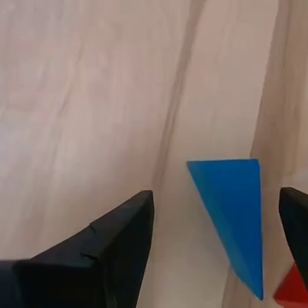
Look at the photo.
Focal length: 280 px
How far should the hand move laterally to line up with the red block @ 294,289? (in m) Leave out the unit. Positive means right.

+0.04

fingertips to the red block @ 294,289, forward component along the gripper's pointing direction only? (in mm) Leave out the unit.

13

